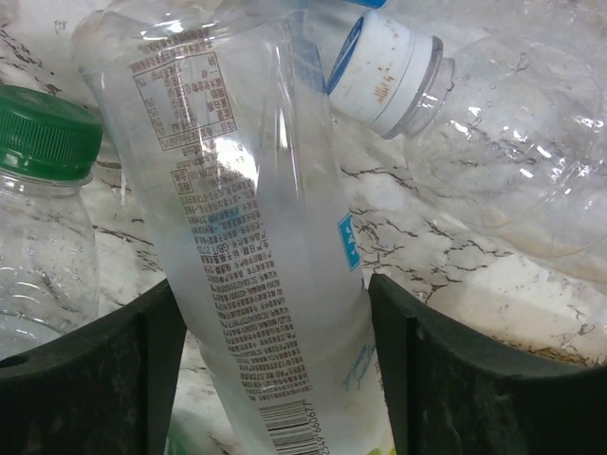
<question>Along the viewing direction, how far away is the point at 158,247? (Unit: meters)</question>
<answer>0.11 meters</answer>
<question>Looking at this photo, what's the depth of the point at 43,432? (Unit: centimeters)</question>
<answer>6 centimeters</answer>
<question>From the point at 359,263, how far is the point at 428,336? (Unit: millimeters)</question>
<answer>46 millimeters</answer>
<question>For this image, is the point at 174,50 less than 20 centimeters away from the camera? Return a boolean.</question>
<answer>true</answer>
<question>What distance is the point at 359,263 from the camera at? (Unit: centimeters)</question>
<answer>13 centimeters</answer>
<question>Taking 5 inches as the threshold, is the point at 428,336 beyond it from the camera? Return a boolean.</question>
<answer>false</answer>
